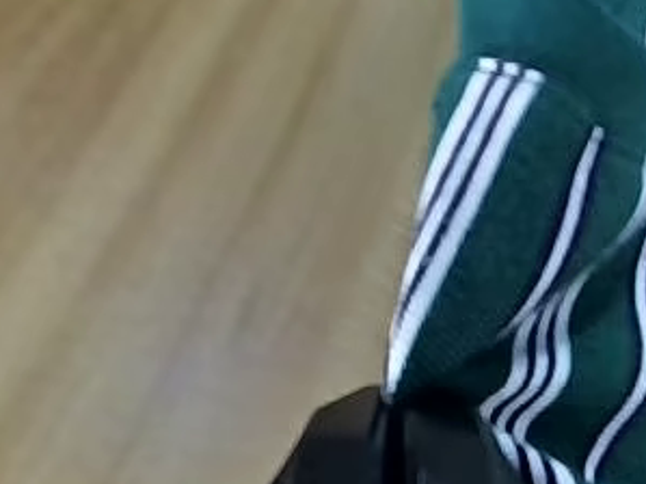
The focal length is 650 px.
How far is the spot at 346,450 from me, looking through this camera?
73 millimetres
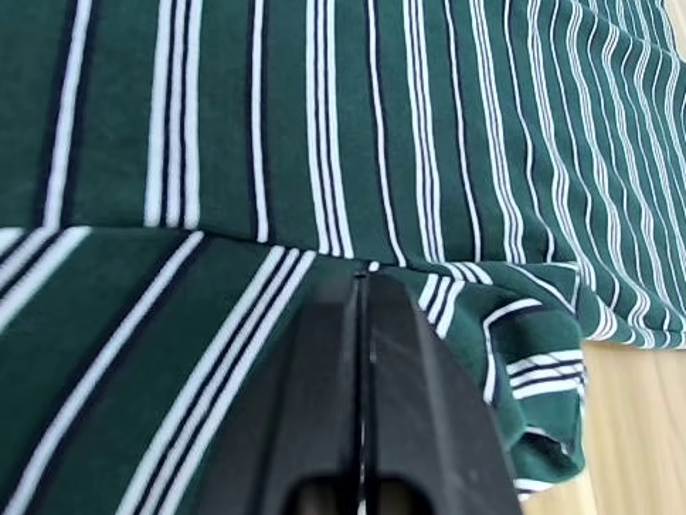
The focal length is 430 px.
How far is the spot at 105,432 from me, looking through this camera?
71 millimetres
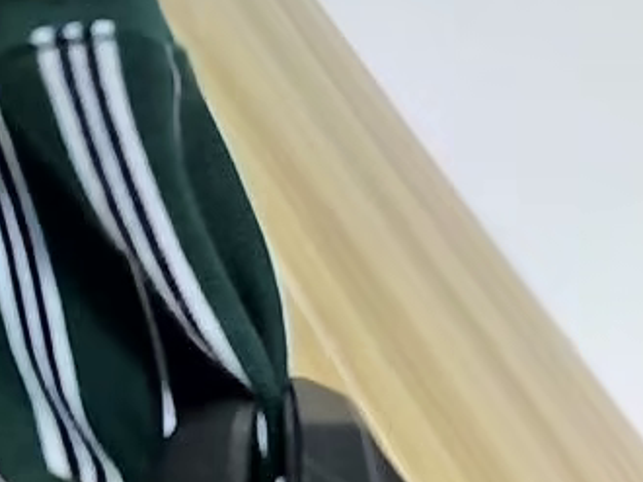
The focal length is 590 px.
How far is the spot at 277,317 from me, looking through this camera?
94 millimetres
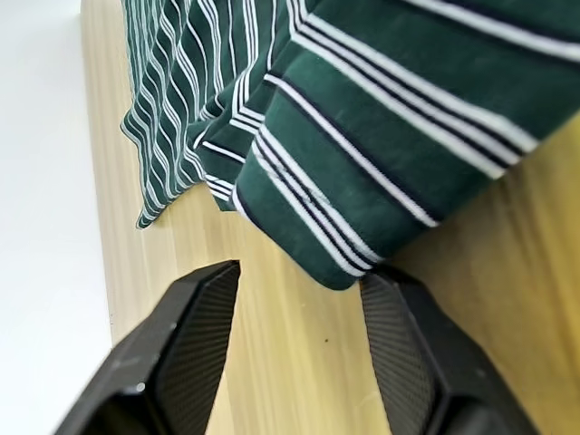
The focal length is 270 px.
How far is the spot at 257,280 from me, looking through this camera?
155 millimetres
